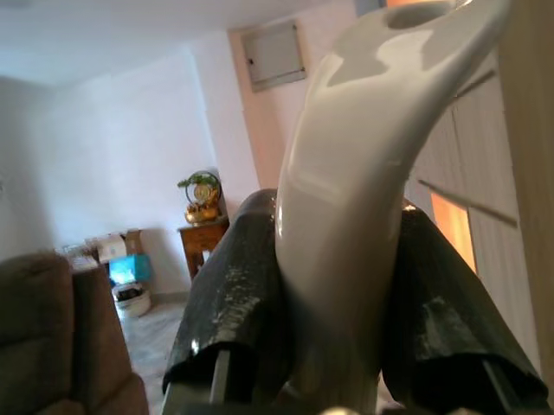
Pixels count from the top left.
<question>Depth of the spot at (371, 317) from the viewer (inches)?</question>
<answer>2.4 in</answer>
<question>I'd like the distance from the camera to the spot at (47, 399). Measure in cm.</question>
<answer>86.1 cm</answer>
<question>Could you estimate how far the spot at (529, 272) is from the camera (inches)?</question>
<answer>31.1 in</answer>
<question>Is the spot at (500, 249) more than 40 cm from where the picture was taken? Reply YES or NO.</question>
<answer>YES</answer>
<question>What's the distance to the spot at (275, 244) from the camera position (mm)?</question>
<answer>63 mm</answer>
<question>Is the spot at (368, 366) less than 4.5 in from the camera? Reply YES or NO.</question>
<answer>YES</answer>
